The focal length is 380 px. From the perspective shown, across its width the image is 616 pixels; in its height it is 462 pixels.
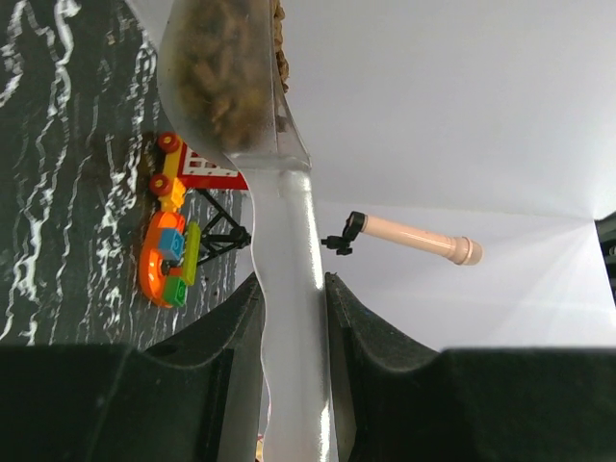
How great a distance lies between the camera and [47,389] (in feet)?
0.102

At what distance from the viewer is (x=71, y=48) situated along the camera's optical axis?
329 millimetres

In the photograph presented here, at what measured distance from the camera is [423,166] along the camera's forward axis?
2.634 ft

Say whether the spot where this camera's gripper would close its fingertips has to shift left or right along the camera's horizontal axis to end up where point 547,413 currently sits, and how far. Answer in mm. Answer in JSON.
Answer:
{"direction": "right", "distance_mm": 22}

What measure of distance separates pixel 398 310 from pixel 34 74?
89.7cm

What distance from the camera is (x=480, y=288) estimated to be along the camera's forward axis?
97.5 centimetres

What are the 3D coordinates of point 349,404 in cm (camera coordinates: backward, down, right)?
(-7.4, 3.4, 1.0)

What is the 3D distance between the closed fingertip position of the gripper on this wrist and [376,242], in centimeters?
91.2

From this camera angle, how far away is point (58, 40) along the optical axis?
0.312 m

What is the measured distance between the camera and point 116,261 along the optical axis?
0.418 meters

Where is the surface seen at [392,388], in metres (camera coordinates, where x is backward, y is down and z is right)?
(-0.048, 0.020, 0.012)

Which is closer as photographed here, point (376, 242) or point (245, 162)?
point (245, 162)

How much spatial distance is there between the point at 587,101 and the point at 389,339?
0.658 m

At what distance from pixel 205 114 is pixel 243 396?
87mm

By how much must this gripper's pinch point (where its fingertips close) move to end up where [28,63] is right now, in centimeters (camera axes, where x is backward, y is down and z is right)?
(-13.2, -14.8, -20.4)

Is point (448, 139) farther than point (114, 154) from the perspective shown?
Yes

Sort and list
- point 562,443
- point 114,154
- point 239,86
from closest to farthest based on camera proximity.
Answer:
point 562,443
point 239,86
point 114,154

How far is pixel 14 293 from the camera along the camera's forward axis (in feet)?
0.914

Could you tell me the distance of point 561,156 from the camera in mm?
710

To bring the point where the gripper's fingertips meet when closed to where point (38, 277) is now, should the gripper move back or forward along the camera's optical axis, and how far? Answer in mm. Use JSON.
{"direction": "forward", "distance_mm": 153}

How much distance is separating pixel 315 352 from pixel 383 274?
0.924 m

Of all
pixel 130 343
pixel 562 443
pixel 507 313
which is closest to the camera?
pixel 562 443

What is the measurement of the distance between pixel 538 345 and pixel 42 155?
3.476ft

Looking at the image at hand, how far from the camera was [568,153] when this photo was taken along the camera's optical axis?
70.0 cm

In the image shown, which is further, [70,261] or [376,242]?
[376,242]

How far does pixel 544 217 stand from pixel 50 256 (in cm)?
111.4

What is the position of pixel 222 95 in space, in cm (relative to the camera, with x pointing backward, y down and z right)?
(-12.1, -4.5, -2.5)
